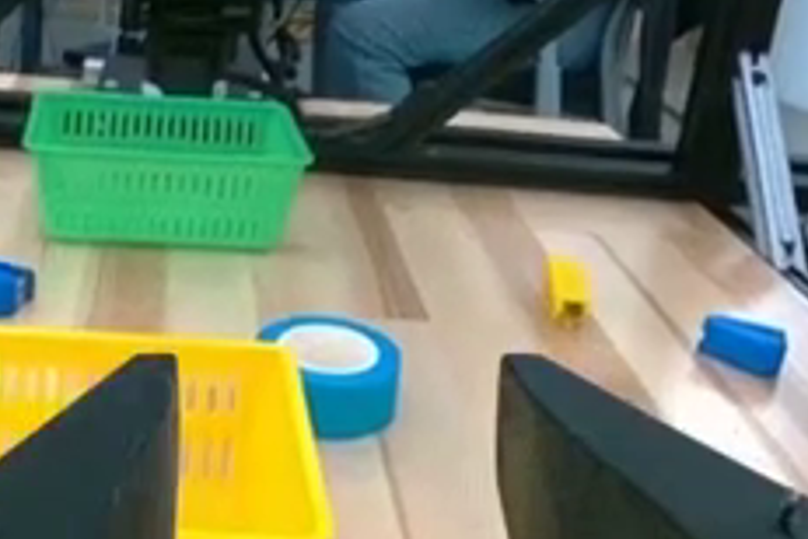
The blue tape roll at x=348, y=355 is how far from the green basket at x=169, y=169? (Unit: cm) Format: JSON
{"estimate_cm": 17.2}
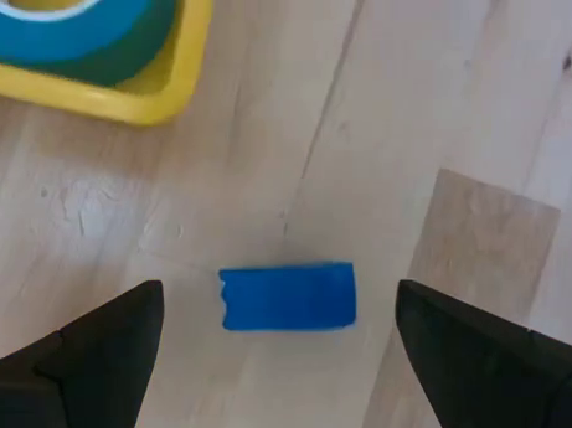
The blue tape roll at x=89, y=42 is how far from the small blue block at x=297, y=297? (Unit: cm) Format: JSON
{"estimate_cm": 8.3}
